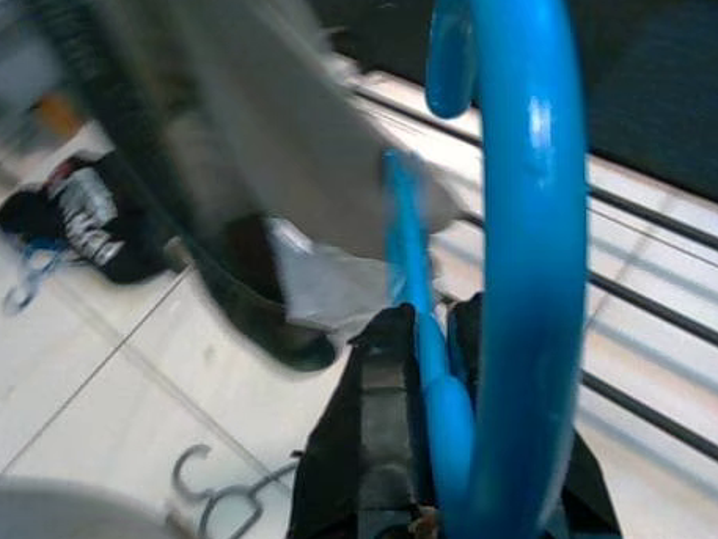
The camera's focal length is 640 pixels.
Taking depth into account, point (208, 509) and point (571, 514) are 83.2 centimetres apart.
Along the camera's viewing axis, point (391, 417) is 7.1 centimetres out.
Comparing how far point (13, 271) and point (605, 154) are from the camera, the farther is point (13, 271).
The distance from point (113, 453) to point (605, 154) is 80.5 centimetres.
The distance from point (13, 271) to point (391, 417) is 118.4 centimetres.
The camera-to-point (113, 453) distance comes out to 89.6 centimetres.
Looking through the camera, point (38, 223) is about 108.4 centimetres away.
